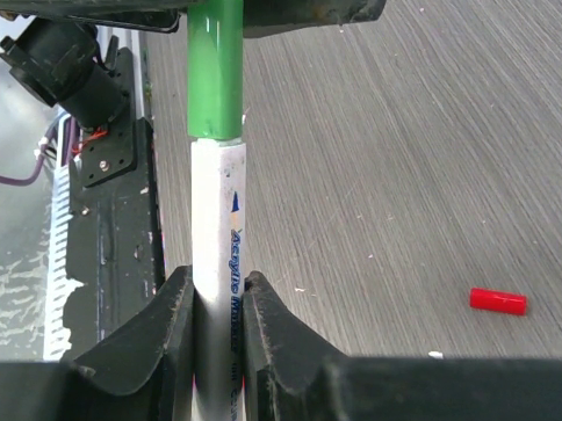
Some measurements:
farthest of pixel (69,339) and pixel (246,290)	Pixel (69,339).
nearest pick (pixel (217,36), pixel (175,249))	Pixel (217,36).
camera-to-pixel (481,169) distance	370 millimetres.
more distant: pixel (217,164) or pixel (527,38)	Pixel (527,38).
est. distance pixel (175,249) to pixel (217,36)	358 millimetres.
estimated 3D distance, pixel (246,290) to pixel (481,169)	290 millimetres.
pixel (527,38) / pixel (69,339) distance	456 millimetres.
